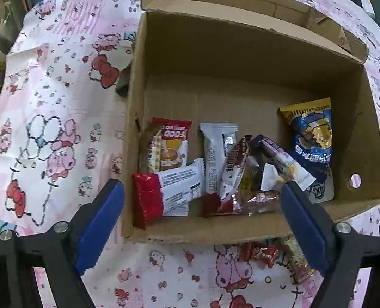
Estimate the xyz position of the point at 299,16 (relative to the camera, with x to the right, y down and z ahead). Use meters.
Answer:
(0.204, -0.249, 0.304)

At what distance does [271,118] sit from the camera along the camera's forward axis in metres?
0.27

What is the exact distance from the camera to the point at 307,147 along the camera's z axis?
236mm

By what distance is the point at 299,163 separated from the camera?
0.24 meters

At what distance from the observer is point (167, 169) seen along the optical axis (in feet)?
0.74

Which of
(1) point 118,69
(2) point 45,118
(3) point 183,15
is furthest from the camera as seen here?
(1) point 118,69

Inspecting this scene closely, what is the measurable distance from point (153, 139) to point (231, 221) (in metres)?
0.11

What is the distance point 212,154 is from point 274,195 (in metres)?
0.09

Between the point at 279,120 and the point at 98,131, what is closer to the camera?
the point at 98,131

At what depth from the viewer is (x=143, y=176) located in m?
0.16

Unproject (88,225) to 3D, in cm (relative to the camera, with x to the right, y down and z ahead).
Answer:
(-4.0, 2.9, 7.7)

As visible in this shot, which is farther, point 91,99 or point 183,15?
point 91,99

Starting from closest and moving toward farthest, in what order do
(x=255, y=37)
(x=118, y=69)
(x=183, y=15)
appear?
1. (x=183, y=15)
2. (x=255, y=37)
3. (x=118, y=69)

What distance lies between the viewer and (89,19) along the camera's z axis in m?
0.32

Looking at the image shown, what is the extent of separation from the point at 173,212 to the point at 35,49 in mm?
346

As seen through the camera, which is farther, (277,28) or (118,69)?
(118,69)

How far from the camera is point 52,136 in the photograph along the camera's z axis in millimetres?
232

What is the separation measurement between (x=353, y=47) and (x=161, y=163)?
30.6 cm

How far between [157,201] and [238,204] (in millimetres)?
97

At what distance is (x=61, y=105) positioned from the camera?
0.25m

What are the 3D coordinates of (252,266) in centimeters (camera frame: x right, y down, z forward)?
(7.0, 13.4, 22.1)

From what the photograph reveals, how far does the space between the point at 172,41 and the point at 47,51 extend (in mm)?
238

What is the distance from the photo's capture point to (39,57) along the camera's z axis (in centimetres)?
26.8
